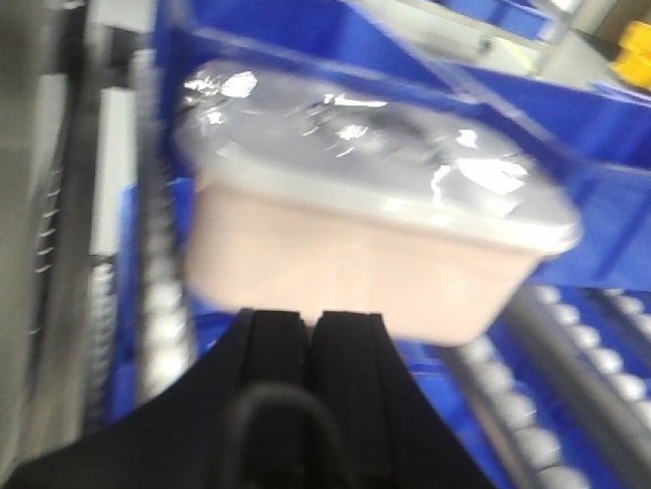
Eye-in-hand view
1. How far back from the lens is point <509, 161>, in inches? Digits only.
21.1
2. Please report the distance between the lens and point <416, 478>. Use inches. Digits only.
2.9
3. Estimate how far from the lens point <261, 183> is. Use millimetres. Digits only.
362
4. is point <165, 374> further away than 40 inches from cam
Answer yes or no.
no
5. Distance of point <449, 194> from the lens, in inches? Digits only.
16.3
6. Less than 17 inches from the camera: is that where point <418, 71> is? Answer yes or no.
no
